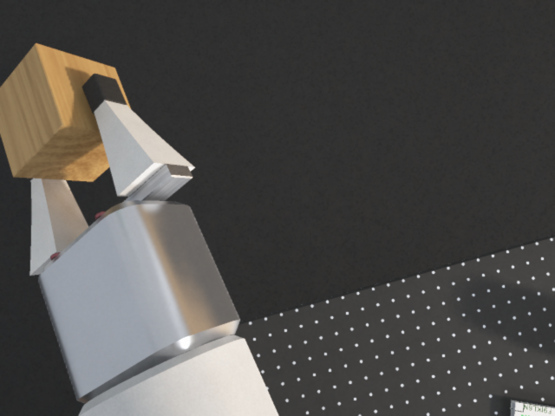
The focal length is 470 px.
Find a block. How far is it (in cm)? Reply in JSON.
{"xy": [52, 117], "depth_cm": 19.3}
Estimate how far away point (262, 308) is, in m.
1.168
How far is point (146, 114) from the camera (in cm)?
125.4
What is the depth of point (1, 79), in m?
1.269
